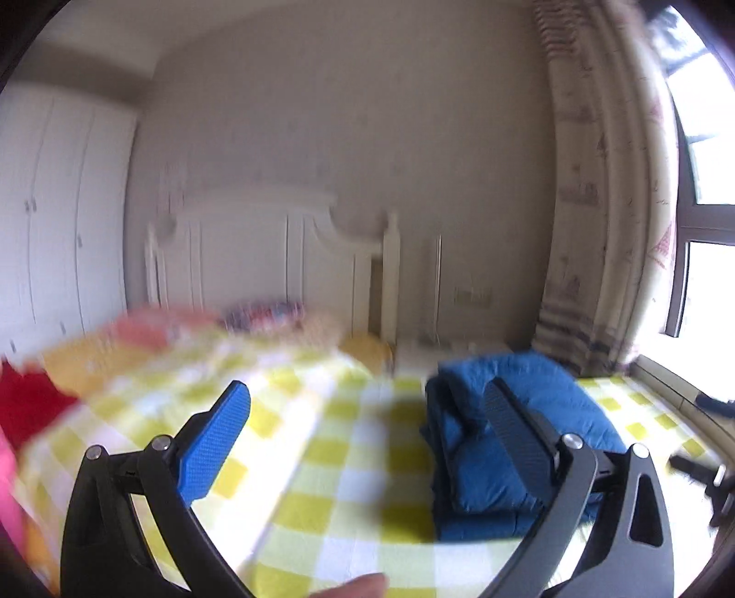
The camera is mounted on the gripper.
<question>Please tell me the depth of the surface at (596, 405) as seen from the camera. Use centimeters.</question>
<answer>28.1 cm</answer>
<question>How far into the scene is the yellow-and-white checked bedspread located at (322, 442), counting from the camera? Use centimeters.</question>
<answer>39.1 cm</answer>
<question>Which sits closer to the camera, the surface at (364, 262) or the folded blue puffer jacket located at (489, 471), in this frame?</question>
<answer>the folded blue puffer jacket located at (489, 471)</answer>
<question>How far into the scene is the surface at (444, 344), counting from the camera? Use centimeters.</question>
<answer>121.2 cm</answer>
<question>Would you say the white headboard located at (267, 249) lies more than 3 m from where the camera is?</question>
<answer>nope</answer>
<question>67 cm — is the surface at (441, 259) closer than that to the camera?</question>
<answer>nope</answer>
